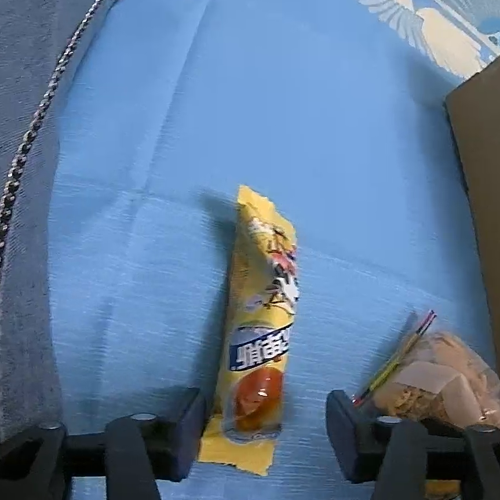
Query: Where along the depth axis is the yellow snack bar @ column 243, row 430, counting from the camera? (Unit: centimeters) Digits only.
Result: 15.6
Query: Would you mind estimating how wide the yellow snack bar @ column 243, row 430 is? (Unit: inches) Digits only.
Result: 1.0
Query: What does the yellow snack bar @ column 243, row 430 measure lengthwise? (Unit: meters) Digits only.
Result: 0.115
